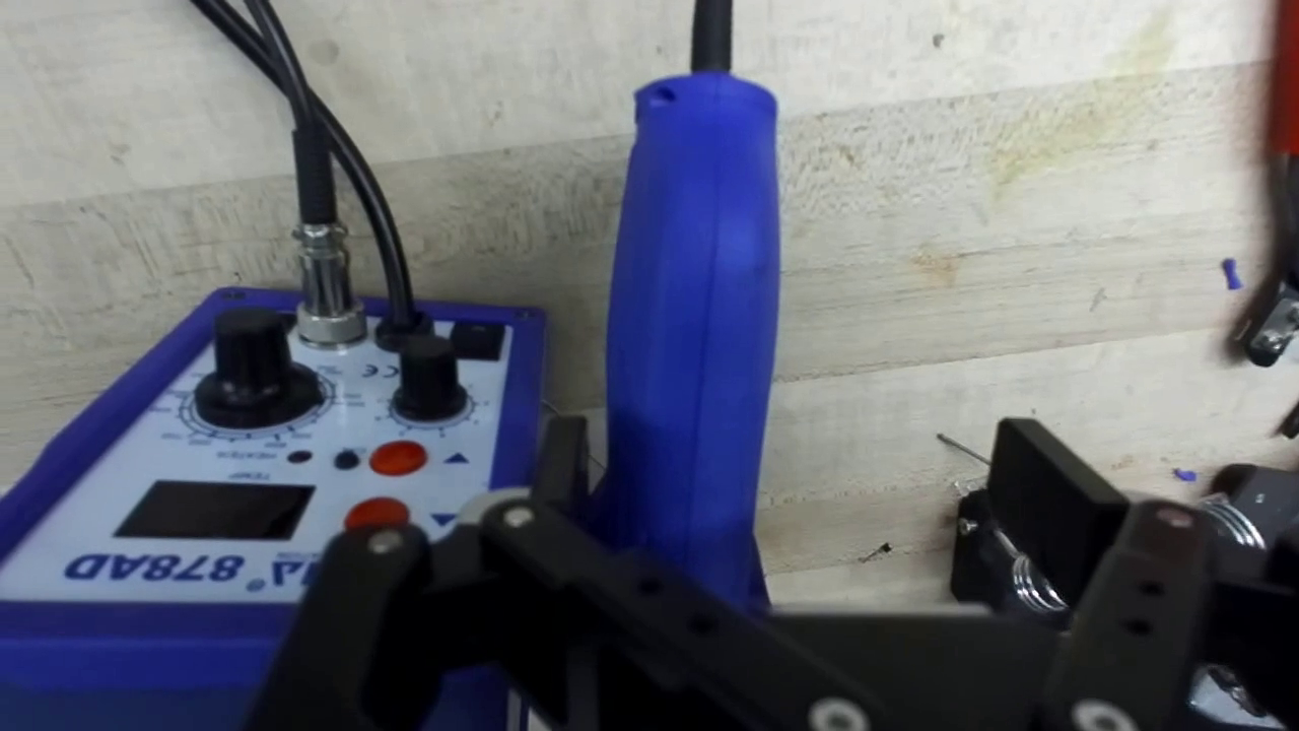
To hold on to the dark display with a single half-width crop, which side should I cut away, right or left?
right

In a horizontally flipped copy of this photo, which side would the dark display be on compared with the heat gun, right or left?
right

